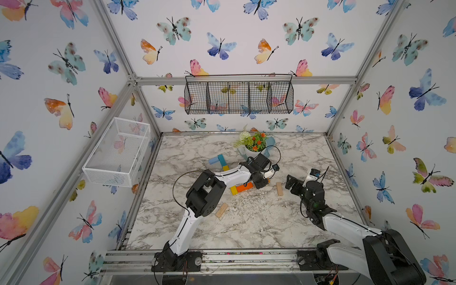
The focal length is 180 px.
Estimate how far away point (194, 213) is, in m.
0.580
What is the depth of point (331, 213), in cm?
63.0
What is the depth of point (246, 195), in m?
0.948
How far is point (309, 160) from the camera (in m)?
1.098
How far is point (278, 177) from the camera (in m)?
1.021
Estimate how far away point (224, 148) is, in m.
1.161
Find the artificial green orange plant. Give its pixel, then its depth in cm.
(257, 142), 98.4 cm
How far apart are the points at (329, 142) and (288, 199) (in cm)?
58.4
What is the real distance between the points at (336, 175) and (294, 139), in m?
0.337
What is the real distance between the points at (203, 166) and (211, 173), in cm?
48.9
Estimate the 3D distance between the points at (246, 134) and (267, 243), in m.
0.545
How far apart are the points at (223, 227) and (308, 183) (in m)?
0.442
